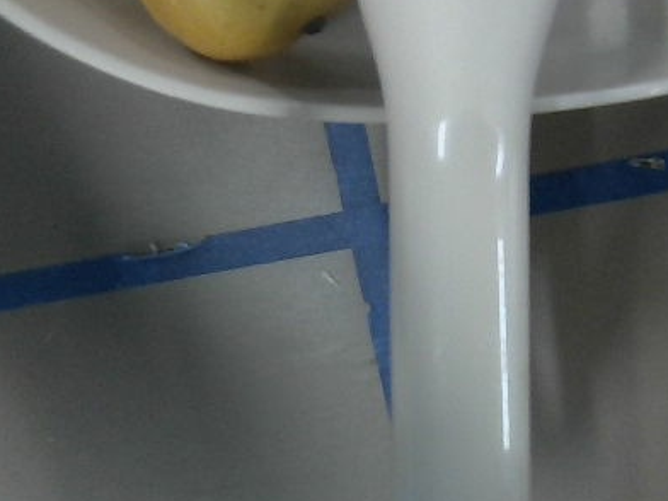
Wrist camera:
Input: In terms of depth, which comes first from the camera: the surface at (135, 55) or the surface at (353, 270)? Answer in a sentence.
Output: Between the surface at (135, 55) and the surface at (353, 270), the one more in the foreground is the surface at (135, 55).
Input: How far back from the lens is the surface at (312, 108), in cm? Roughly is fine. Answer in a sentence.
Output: Relative to the camera, the surface at (312, 108) sits at a depth of 17cm.
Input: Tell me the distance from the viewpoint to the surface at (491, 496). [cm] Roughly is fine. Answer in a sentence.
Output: The surface at (491, 496) appears at a camera distance of 12cm.
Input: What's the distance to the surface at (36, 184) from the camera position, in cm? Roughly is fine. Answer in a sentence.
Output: In camera coordinates, the surface at (36, 184) has a depth of 21cm.
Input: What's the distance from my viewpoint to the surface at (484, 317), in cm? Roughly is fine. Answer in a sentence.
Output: The distance between the lens and the surface at (484, 317) is 12cm.
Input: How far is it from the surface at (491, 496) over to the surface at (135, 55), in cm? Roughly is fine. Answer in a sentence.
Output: A straight line from the surface at (491, 496) to the surface at (135, 55) would be 11cm long.
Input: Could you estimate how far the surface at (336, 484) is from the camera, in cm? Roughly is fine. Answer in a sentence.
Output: Looking through the camera, the surface at (336, 484) is about 22cm away.
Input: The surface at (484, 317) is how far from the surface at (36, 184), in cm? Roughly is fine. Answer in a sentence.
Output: The real-world distance between the surface at (36, 184) and the surface at (484, 317) is approximately 14cm.
